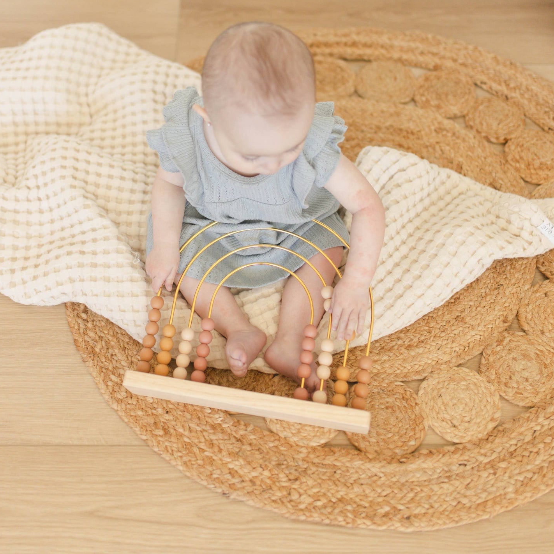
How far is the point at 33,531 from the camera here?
810 mm

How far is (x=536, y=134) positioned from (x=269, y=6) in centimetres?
75

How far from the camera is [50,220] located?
1.05m

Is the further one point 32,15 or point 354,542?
point 32,15

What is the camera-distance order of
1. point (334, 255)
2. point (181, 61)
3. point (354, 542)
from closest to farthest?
point (354, 542), point (334, 255), point (181, 61)

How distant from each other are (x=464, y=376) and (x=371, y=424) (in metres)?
0.18

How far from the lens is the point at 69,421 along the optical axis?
2.96 ft

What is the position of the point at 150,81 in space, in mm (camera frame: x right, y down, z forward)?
(-268, -414, 1195)

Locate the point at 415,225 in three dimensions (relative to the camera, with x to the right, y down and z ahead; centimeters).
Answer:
(26, -10, 105)

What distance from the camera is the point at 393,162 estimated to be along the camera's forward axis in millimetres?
1081

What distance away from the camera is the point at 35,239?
3.40 ft

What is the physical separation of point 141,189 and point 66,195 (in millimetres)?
136

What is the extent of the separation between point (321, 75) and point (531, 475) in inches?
36.7

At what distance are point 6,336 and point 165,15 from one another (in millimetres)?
926

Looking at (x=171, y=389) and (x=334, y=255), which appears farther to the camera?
(x=334, y=255)

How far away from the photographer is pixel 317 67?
131 centimetres

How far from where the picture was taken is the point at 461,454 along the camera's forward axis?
863 mm

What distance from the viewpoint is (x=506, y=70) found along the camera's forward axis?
50.8 inches

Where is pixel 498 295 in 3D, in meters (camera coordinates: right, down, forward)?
(0.40, 0.03, 1.01)

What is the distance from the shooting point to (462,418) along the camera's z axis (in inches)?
35.0

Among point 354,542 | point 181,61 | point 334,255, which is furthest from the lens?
point 181,61

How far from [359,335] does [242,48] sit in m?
0.49

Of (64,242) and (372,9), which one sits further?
(372,9)
